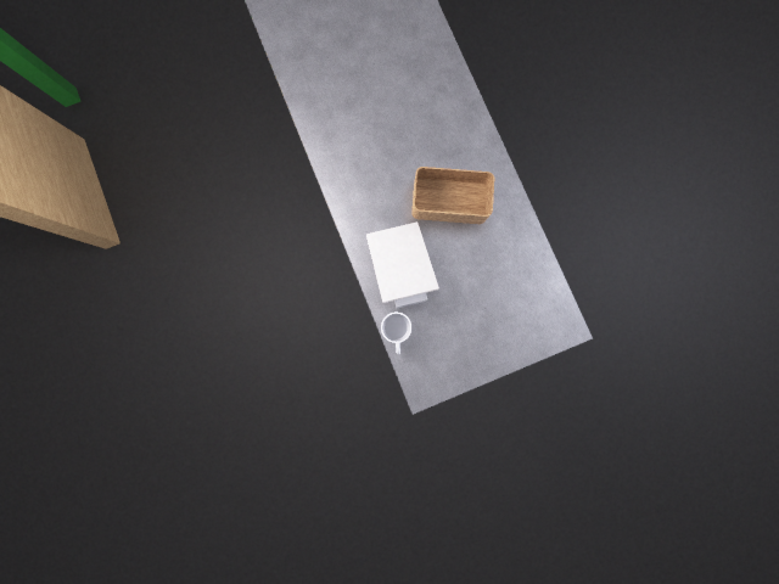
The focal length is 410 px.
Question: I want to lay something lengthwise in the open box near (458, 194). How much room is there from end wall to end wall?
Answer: 196 millimetres

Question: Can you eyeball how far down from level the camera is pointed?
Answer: 84°

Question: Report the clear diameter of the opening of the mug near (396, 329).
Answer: 70 millimetres

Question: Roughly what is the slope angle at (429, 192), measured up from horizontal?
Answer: 0°

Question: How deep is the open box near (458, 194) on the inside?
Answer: 70 millimetres

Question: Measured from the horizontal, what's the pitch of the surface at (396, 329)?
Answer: 0°

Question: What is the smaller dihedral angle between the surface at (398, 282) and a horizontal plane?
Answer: 21°

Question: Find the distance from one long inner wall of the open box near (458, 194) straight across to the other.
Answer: 111 millimetres

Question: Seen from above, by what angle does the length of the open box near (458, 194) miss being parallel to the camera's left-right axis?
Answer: 5°

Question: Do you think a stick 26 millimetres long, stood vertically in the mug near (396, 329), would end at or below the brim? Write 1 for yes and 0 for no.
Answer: 1

